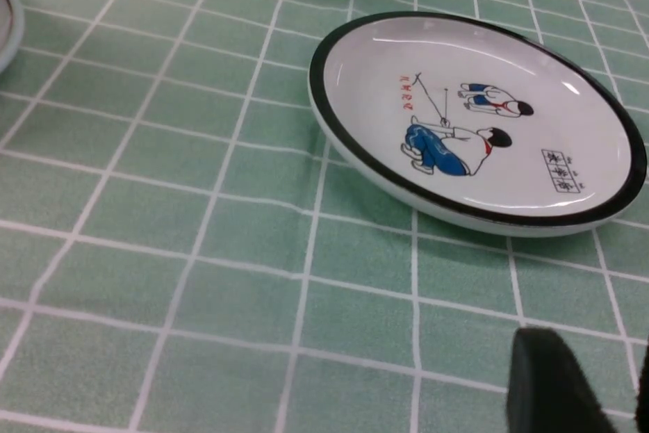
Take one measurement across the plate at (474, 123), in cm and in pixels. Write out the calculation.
Physical size ≈ 18.7 cm
Edge pixels: (311, 63), (641, 187)
Size in pixels = √((641 − 311)² + (187 − 63)²) = 353 px
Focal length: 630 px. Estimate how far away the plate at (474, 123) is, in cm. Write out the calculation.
Depth = focal length × physical size ÷ size in pixels = 630 × 18.7 ÷ 353 = 33.4 cm
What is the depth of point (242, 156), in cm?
31.3
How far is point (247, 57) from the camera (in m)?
0.375
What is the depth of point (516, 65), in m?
0.417
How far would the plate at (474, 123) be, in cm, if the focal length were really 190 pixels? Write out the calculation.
Depth = focal length × physical size ÷ size in pixels = 190 × 18.7 ÷ 353 = 10.1 cm
